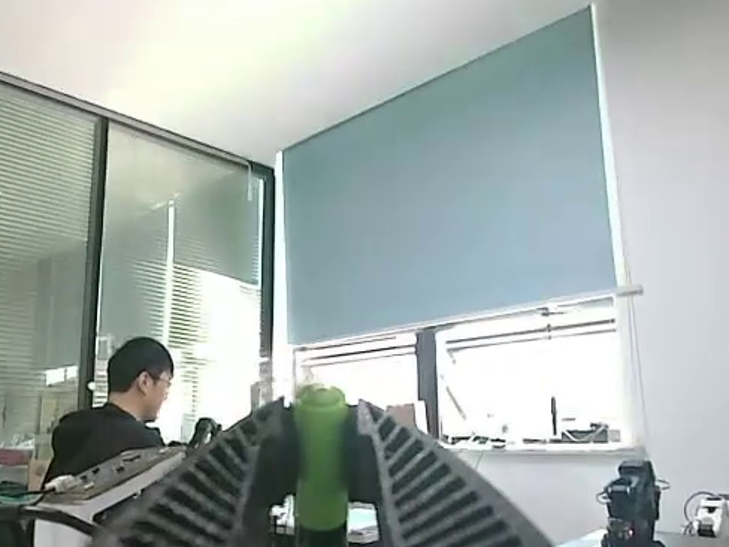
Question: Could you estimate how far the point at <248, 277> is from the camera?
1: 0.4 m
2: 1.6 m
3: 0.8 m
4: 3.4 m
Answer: 4: 3.4 m

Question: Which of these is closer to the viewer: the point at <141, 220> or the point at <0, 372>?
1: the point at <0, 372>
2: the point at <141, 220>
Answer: 1: the point at <0, 372>

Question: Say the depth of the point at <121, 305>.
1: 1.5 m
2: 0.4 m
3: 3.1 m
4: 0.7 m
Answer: 3: 3.1 m

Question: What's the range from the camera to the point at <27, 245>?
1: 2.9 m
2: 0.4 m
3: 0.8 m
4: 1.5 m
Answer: 1: 2.9 m

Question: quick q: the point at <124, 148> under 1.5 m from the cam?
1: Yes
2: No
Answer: 2: No

